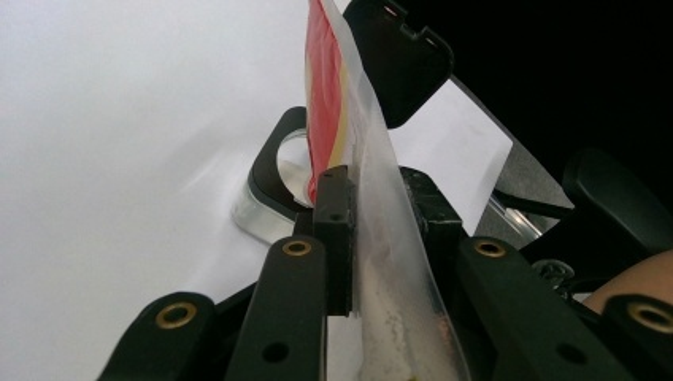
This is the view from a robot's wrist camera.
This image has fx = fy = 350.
Comparing pixel 49,45 with pixel 451,254, the nearer to the camera is pixel 451,254.
A straight line from pixel 30,167 to pixel 611,172 would be 50.7 centimetres long.
Taking depth into account, pixel 49,45 and pixel 451,254 are 32.5 centimetres apart.
The distance between the camera and pixel 51,335 comes out to 20.2 centimetres.
